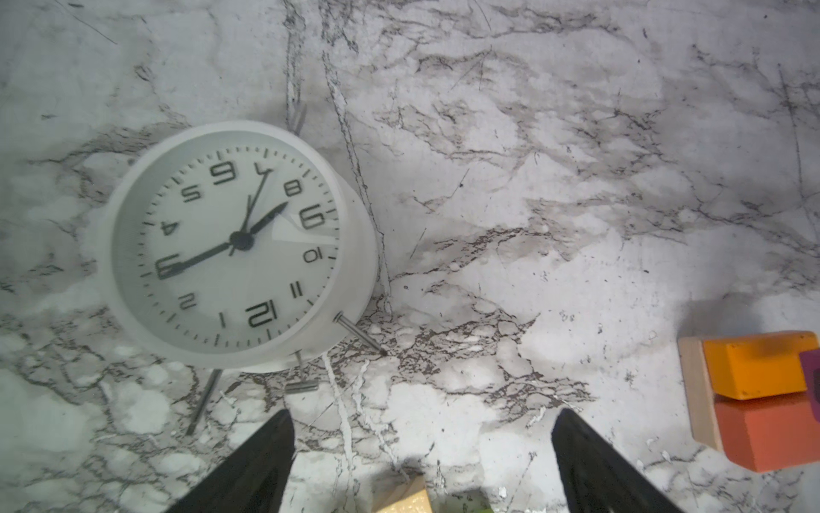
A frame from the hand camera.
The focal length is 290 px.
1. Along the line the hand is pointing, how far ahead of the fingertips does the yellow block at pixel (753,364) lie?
5.5 centimeters
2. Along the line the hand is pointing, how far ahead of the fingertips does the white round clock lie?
5.7 centimeters
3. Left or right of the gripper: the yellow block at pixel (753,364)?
right
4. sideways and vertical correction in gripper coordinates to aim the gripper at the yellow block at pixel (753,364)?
right: 18.5 centimeters; down: 3.0 centimeters
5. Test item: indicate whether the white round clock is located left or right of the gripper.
left
